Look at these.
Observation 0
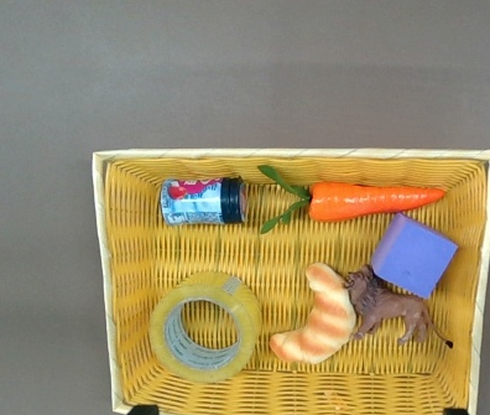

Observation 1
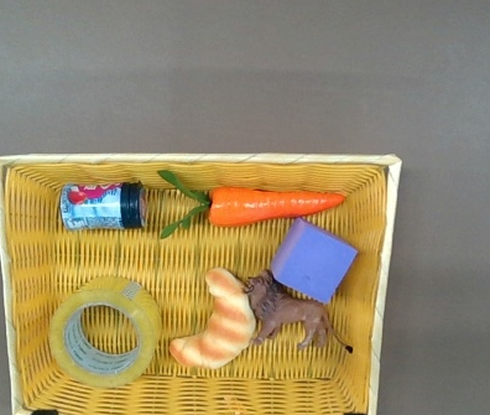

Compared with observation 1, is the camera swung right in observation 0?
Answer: No.
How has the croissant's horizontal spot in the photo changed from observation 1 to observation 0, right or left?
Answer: Right.
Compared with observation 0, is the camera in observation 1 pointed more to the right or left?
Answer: Right.
